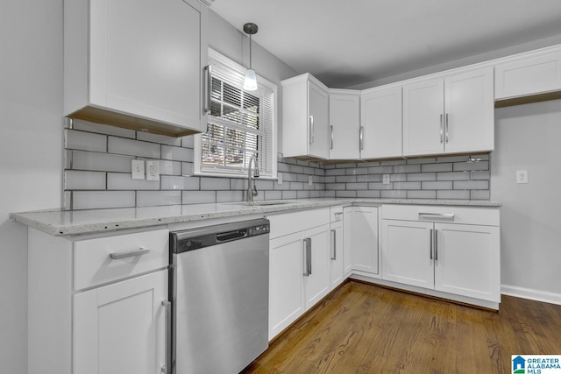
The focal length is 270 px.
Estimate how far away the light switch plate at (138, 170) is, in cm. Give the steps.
Opposite edges: (137, 159), (137, 179)
Real span ≈ 11.8 cm
Apparent span = 179 - 159 = 20 px
Depth = focal length * real span / apparent span = 270 * 11.8 / 20 = 159.3 cm
